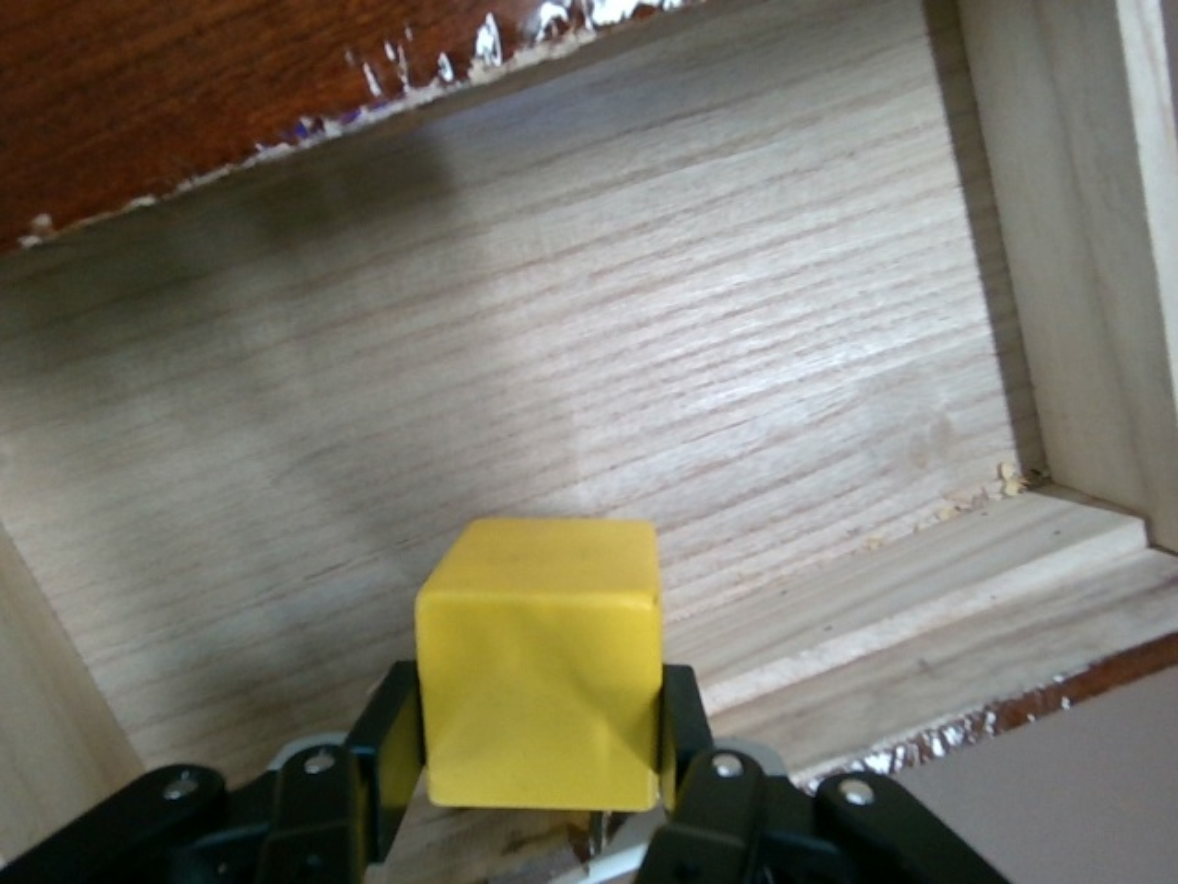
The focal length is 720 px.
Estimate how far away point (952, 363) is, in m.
0.215
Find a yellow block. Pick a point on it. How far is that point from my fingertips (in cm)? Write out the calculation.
Where the fingertips would meet: at (546, 704), depth ≈ 16.4 cm
Yellow block: at (540, 660), depth ≈ 13.7 cm
Ahead = object depth - fingertip depth = 13.7 - 16.4 = -2.7 cm
Right of the fingertips ≈ 0.1 cm
Down from the fingertips ≈ -1.8 cm
Total distance = √(ahead² + right² + down²) = √((-2.7)² + 0.1² + (-1.8)²) = 3.2 cm
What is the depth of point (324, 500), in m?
0.204
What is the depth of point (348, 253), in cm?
19.1
